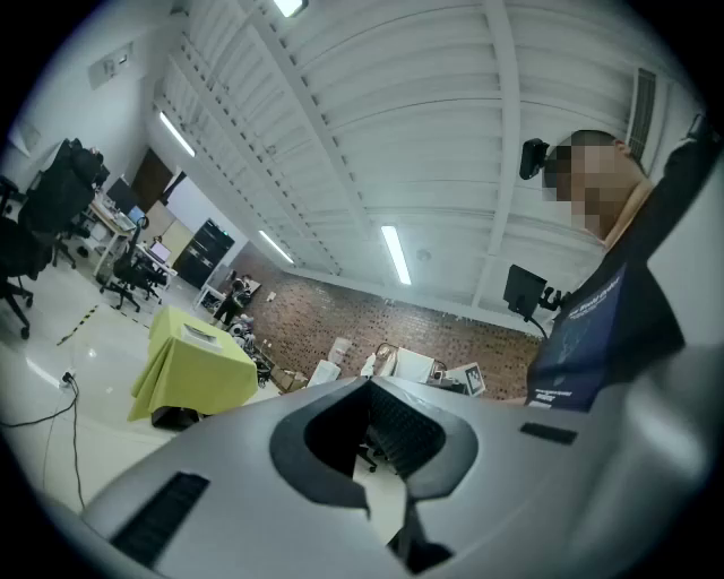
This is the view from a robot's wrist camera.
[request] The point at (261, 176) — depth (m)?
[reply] I'd say 2.283 meters.
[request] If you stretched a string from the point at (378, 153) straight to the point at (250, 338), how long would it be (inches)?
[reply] Best guess: 185.3 inches.
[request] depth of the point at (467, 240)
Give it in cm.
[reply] About 200.4 centimeters from the camera.
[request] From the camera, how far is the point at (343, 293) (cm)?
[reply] Looks like 401.8 centimeters.
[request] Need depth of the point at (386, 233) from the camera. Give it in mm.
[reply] The depth is 1962 millimeters.
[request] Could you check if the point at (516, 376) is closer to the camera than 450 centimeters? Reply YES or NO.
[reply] YES.
